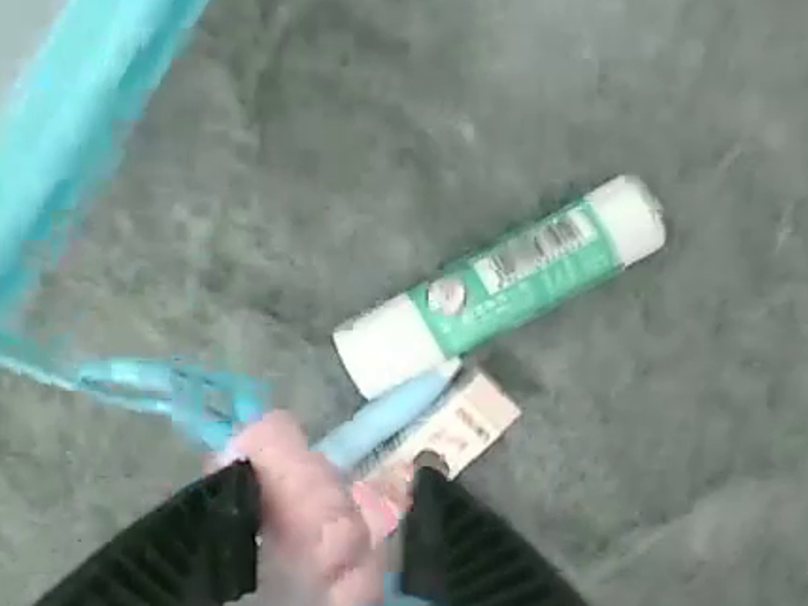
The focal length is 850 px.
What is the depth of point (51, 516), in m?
0.24
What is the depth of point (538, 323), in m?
0.23
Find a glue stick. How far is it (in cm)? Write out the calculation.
Pixel: (497, 289)
Endpoints: (345, 367), (658, 204)
Size in the image = sqrt((658 - 345)^2 + (367 - 204)^2) = 353 px
Real size: about 8.6 cm
Depth = focal length * real size / size in the image = 850 * 8.6 / 353 = 20.7 cm
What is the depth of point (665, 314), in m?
0.23
